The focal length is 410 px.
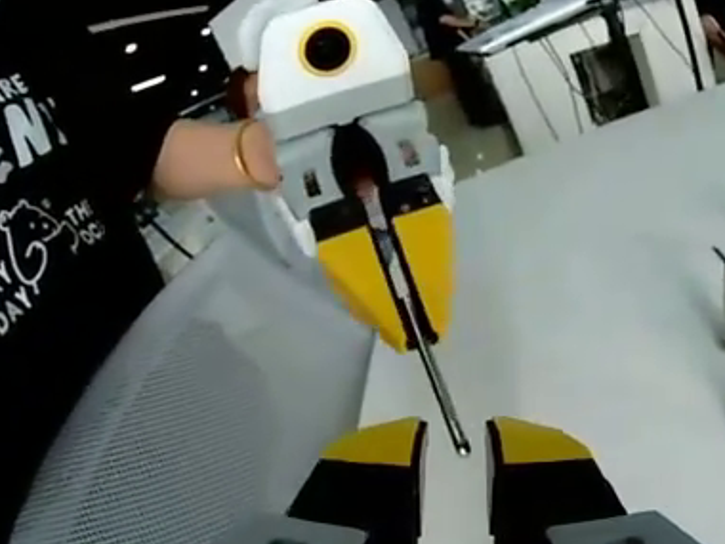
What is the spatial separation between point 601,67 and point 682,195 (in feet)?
7.941

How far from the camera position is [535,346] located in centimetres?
26.1

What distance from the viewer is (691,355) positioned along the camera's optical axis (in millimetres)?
176

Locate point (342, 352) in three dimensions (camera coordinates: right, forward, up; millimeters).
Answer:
(-19, 363, -73)

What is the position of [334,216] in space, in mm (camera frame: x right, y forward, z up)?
(-11, 155, 21)

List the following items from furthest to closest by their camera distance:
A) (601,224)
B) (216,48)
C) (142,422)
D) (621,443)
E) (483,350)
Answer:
(216,48), (601,224), (483,350), (142,422), (621,443)

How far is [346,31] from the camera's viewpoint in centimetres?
16.1

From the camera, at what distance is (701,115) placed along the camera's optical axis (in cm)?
35.1

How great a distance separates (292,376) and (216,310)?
0.275ft

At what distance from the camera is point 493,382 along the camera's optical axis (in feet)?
0.846

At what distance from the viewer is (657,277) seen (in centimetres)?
23.6

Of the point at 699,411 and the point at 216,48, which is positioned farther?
the point at 216,48

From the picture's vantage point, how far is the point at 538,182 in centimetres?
44.3

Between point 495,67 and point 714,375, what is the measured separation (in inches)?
77.25

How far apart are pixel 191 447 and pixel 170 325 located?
0.299 feet

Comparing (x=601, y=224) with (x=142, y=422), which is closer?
(x=142, y=422)

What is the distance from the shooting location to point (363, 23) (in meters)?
0.161
